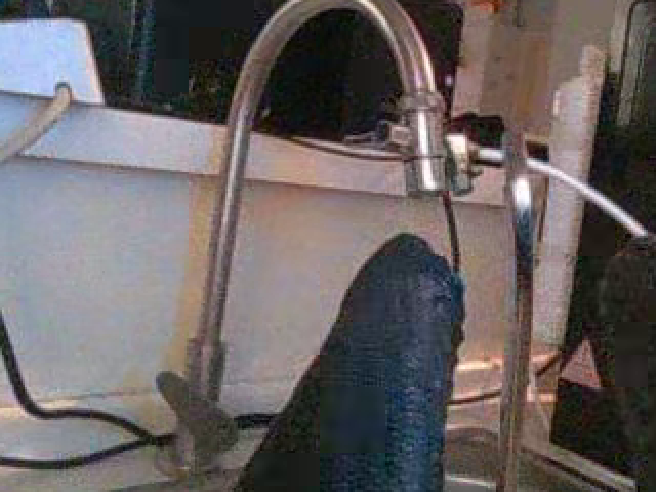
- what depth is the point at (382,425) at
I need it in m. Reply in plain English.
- Seen from the camera, the point at (382,425) lies at a depth of 0.068 metres.
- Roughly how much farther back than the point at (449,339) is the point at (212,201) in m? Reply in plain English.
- Along the optical axis, the point at (212,201) is offset behind the point at (449,339) by 0.529 metres.
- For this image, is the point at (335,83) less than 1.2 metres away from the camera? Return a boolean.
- true
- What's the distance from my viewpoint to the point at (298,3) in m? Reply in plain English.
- The z-distance from the camera to the point at (298,3) is 0.495 metres.
